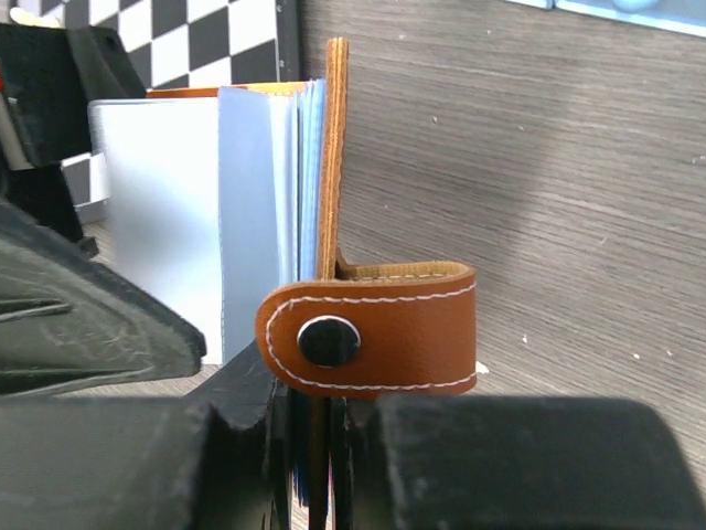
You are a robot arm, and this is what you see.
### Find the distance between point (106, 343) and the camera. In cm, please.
12.0cm

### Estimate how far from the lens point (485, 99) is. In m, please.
0.247m

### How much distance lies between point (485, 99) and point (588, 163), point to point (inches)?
2.3in

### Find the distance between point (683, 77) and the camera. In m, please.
0.211m

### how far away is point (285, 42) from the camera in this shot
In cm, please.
27.9cm

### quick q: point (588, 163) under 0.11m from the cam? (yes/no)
no

